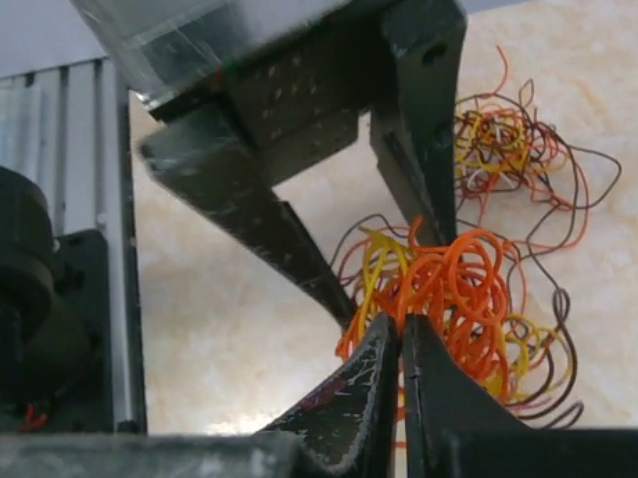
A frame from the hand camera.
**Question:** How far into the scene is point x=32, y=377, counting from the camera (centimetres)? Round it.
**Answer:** Maybe 36cm.

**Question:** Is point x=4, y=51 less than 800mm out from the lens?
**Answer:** Yes.

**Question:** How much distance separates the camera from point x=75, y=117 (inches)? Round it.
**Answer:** Somewhere near 22in.

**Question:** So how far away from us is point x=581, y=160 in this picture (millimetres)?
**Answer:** Roughly 436mm from the viewpoint.

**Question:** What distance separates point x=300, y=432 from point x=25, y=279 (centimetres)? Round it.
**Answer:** Around 26cm.

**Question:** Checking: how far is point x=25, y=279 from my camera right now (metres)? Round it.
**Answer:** I'd say 0.30m.

